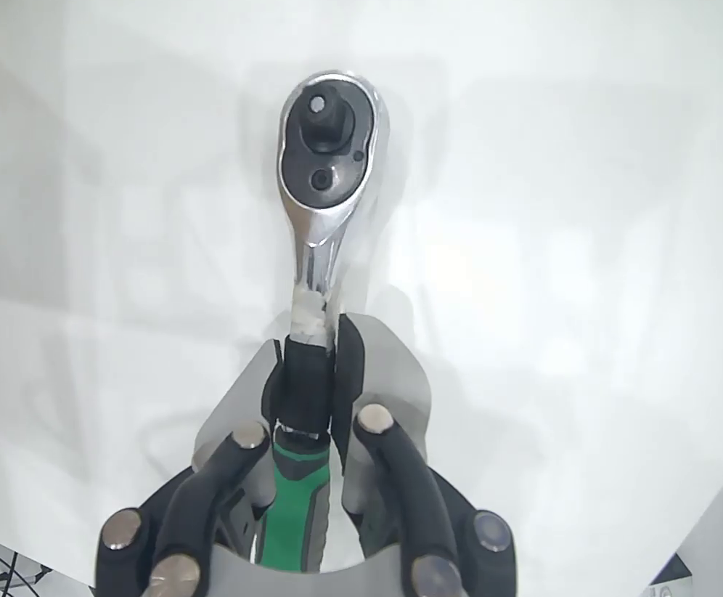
- What margin of depth does the point at 89,70 have over the ratchet wrench located at 322,155 (cm)?
= 3.1
- How far does the point at 567,538 sit from the ratchet wrench located at 322,155 (cm)?
= 18.8
- What's the distance to the point at 644,461 from the camera position (cm)?
= 14.3
